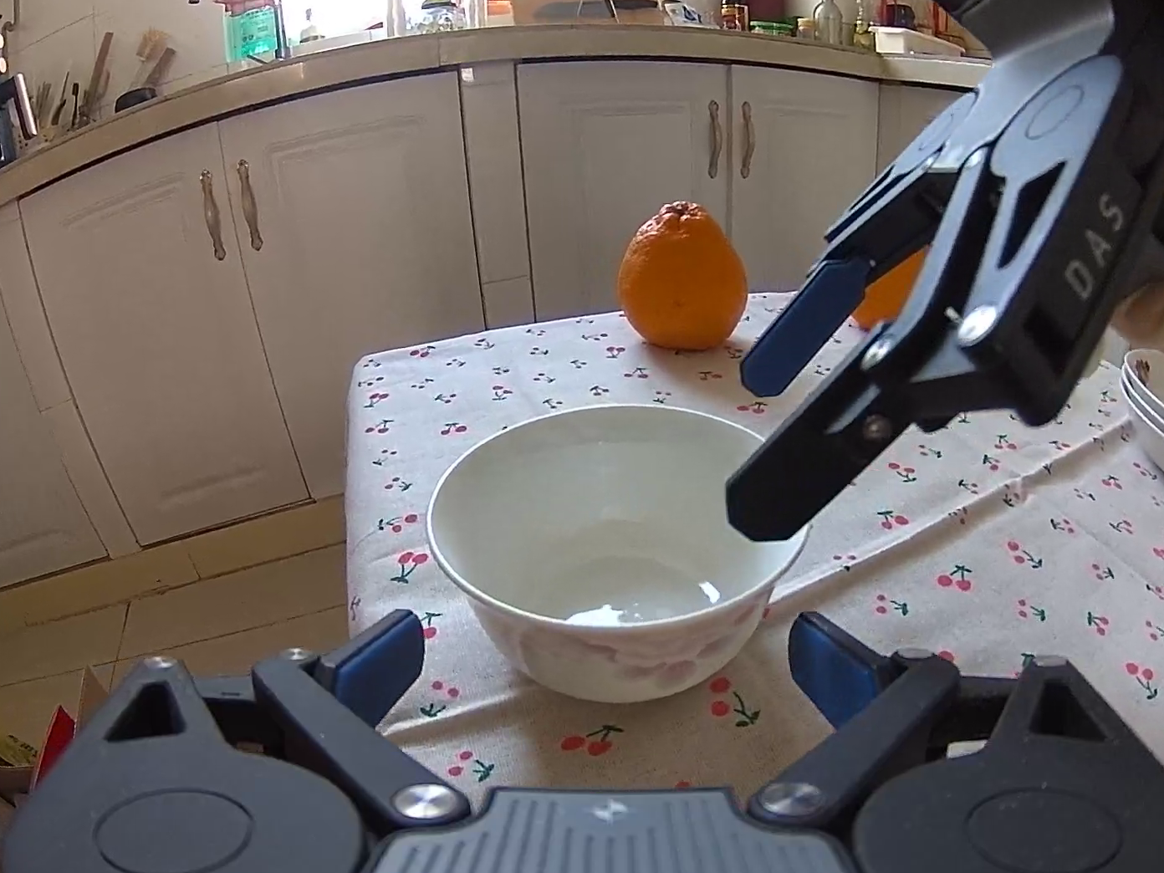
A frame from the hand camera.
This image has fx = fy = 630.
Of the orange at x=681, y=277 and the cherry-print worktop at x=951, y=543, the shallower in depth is the cherry-print worktop.
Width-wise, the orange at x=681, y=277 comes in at 82 millimeters.
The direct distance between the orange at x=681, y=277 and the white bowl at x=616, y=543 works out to 200 millimeters.
